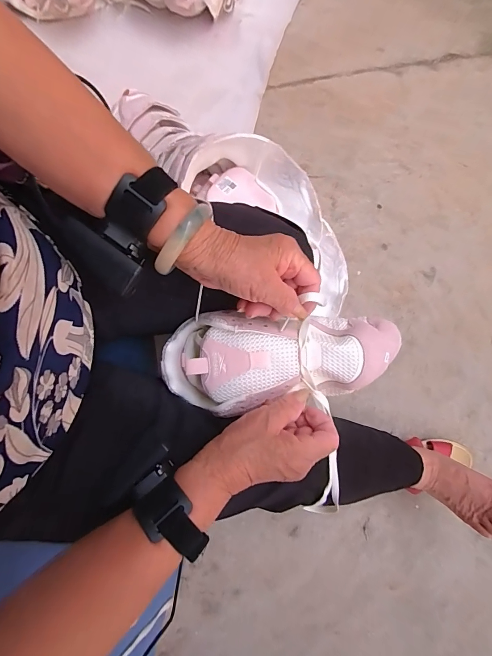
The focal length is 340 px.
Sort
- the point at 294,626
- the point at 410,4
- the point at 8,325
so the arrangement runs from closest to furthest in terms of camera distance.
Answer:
the point at 8,325 → the point at 294,626 → the point at 410,4

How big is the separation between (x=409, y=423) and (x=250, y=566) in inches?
16.03

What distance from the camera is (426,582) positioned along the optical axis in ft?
2.06

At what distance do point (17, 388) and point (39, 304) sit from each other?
0.07m

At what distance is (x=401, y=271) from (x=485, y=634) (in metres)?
0.68

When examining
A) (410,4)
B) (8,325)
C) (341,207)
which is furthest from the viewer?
(410,4)

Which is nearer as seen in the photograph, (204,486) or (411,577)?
(204,486)

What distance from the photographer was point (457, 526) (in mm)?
649

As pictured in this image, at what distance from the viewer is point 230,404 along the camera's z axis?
0.33 m

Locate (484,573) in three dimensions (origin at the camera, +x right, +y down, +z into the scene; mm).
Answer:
(439, 452, 628)

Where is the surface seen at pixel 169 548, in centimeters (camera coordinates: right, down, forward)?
(-5.4, 15.6, 24.2)

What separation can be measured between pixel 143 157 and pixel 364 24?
3.144 ft

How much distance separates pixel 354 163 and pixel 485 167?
30.0 centimetres

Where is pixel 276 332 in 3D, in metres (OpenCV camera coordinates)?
(0.029, 0.005, 0.329)

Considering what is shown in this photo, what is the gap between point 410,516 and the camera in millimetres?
651

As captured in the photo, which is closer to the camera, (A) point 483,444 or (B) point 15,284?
(B) point 15,284

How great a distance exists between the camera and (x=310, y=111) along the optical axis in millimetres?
824

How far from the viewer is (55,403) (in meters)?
0.29

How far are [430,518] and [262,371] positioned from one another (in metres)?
0.56

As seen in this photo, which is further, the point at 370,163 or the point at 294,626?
the point at 370,163

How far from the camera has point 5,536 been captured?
0.31 meters

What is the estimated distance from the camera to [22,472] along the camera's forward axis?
28.0 cm

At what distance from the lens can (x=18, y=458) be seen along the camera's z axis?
0.27 metres
